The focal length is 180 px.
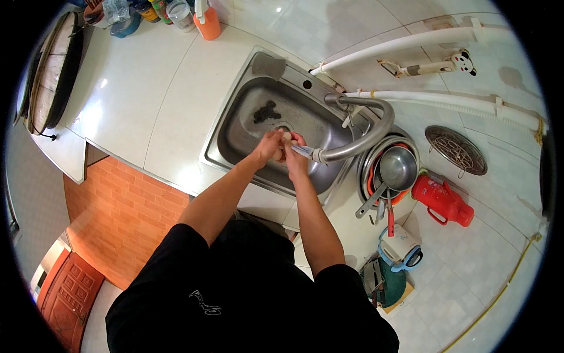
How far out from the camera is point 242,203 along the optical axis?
672 mm

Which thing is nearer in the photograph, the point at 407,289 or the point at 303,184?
the point at 303,184

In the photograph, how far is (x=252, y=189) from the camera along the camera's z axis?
0.758 meters

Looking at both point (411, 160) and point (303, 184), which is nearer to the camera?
point (303, 184)

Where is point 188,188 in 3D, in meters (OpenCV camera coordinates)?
(-0.331, 0.043, 0.595)

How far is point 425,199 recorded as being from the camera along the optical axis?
0.731 metres

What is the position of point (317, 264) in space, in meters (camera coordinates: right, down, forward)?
(0.089, 0.204, 0.379)

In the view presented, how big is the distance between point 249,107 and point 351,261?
3.294 feet

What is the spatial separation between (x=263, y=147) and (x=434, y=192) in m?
0.877

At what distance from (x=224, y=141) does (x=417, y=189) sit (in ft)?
3.382

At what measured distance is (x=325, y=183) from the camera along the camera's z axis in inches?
29.49

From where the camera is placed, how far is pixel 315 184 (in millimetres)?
786

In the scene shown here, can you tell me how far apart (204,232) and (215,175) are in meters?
0.330

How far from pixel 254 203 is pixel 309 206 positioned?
11.97 inches

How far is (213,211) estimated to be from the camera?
0.337 metres

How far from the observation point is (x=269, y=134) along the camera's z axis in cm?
49.3

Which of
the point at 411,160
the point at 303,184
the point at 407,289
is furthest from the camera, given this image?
the point at 407,289

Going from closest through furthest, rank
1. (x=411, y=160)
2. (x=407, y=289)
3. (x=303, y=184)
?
(x=303, y=184) → (x=411, y=160) → (x=407, y=289)

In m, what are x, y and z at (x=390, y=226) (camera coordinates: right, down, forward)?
(0.427, 0.190, 0.587)

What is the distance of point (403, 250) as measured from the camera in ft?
2.382

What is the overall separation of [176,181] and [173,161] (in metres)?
0.074

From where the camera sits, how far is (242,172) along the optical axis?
1.383ft
